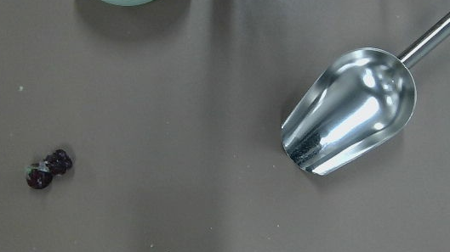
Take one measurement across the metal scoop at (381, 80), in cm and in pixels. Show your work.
Real span ≈ 8.6 cm
Edges: (352, 51), (412, 111)
Apparent span = √((412 - 352)² + (111 - 51)²) = 85 px
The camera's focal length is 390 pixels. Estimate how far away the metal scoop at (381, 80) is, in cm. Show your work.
Depth = focal length · real span / apparent span = 390 · 8.6 / 85 = 39.5 cm
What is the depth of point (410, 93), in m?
0.40
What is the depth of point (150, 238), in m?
0.41
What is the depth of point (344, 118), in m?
0.41
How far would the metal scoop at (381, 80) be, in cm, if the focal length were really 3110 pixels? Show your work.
Depth = focal length · real span / apparent span = 3110 · 8.6 / 85 = 314.7 cm
